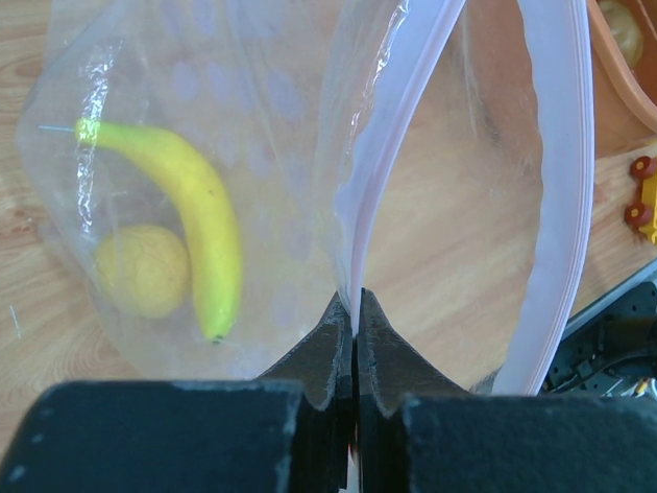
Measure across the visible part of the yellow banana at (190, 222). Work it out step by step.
Real span ≈ 16.2 cm
Edges: (127, 125), (240, 300)
Apparent span = √((240 − 127)² + (300 − 125)²) = 208 px
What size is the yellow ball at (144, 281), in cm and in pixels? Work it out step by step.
Real span ≈ 6.9 cm
Edges: (136, 226), (150, 318)
Apparent span = √((150 − 136)² + (318 − 226)²) = 93 px
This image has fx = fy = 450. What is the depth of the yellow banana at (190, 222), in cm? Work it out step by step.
Depth = focal length × real span ÷ apparent span = 450 × 16.2 ÷ 208 = 35.0 cm
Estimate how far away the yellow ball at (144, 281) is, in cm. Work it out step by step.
Depth = focal length × real span ÷ apparent span = 450 × 6.9 ÷ 93 = 33.4 cm
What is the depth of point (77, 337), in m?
0.307
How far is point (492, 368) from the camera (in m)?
0.435
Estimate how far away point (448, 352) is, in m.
0.418
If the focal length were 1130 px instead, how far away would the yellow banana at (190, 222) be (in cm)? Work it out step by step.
Depth = focal length × real span ÷ apparent span = 1130 × 16.2 ÷ 208 = 88.0 cm
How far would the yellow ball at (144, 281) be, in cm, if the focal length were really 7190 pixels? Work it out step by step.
Depth = focal length × real span ÷ apparent span = 7190 × 6.9 ÷ 93 = 533.5 cm
